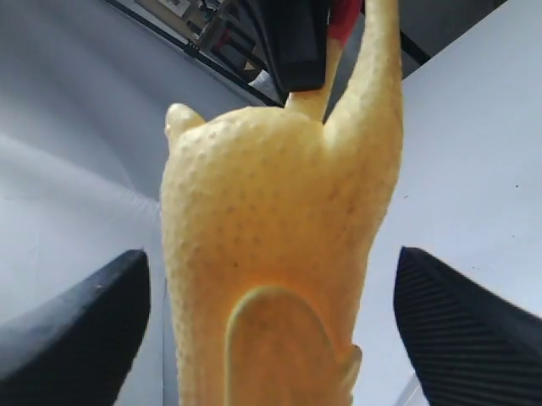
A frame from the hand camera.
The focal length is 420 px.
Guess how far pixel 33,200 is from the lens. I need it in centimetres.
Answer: 73.5 cm.
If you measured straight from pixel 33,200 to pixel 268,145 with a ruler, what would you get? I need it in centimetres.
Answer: 76.5 cm.
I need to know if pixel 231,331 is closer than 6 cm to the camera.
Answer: No.
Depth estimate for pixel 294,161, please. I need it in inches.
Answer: 3.6 in.
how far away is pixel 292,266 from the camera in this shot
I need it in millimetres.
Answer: 89 mm.
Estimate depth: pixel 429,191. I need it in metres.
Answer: 0.522 m.
